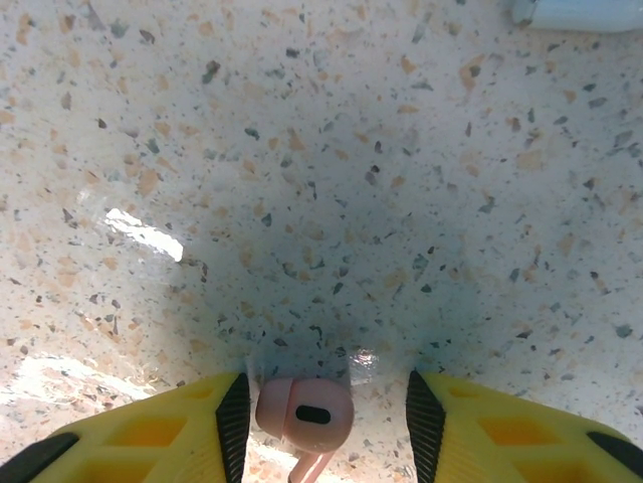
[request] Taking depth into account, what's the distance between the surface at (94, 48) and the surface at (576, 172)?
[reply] 9.2 cm
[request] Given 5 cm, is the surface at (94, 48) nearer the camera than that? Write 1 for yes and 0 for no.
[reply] 0
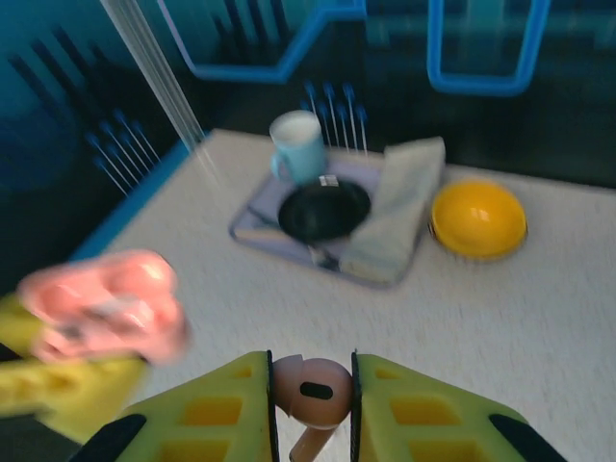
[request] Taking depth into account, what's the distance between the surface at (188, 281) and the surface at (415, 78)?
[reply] 47.0 cm
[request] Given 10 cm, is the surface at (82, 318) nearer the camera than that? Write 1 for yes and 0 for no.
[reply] 0
